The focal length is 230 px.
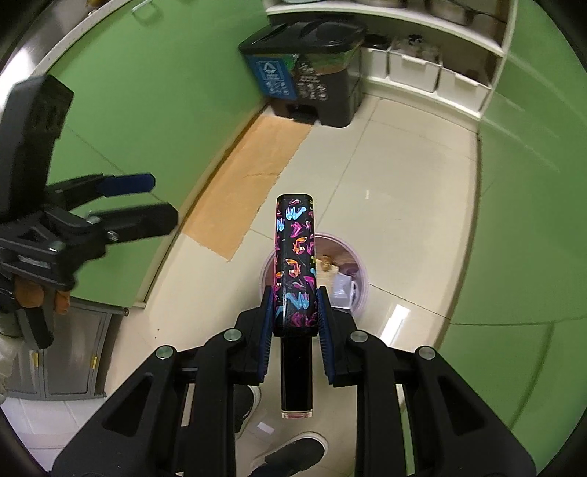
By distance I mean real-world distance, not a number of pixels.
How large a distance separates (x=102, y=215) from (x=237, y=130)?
887 mm

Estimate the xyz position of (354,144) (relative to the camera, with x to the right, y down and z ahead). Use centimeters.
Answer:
(22.3, -33.6, 74.8)

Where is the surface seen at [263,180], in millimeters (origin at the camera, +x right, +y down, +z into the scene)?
(-104, -201, 780)

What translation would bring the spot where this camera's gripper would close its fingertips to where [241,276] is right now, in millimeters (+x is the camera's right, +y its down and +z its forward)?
(-161, 84, 550)

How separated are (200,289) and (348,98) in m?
0.84

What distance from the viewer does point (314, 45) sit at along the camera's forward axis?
1.536ft

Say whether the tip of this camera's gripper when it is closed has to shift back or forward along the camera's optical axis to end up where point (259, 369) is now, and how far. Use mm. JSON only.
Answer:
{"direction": "back", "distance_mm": 63}

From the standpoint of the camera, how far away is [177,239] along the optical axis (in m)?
0.79

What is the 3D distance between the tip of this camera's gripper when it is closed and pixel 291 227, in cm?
4.2

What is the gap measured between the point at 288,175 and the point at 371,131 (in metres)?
0.36

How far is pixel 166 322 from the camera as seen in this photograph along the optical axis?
2.255 feet

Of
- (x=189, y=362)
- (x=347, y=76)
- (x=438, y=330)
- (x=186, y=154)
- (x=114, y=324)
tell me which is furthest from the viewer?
(x=114, y=324)

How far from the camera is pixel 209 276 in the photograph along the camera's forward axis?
0.70 m

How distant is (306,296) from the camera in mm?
110

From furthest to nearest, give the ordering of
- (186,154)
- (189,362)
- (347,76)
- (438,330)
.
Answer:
(186,154) → (347,76) → (438,330) → (189,362)

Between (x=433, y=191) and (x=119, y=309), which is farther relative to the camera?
(x=119, y=309)

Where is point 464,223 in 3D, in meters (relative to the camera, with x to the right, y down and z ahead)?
(0.541, -0.044, 0.563)

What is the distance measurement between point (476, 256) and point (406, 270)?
0.688 ft

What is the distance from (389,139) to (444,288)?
1.809 ft

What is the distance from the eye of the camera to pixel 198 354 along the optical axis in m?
0.07

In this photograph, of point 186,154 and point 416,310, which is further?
point 186,154

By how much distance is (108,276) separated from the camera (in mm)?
544

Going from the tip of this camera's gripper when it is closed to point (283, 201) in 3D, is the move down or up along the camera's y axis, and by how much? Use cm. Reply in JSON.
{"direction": "up", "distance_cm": 5.8}

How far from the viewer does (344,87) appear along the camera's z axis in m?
0.62

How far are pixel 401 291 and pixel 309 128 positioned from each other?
676 mm

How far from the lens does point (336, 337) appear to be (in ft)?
0.25

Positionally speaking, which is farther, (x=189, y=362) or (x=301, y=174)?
(x=301, y=174)
